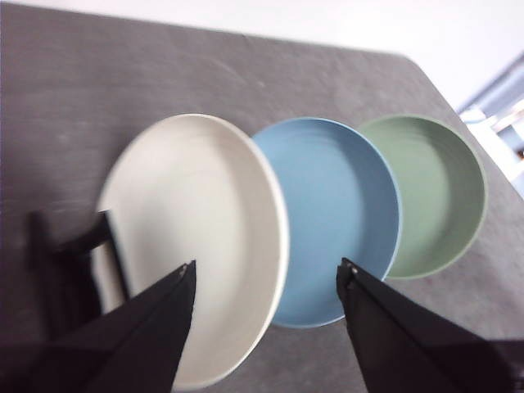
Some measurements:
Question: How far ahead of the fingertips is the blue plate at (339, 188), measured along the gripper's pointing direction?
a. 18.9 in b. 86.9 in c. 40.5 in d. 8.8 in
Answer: d. 8.8 in

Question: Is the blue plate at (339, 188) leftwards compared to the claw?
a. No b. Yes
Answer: a. No

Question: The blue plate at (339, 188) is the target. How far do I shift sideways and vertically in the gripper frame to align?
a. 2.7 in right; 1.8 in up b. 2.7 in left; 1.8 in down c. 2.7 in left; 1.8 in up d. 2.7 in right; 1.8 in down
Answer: d. 2.7 in right; 1.8 in down

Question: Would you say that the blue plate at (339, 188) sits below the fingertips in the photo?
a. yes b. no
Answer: b. no

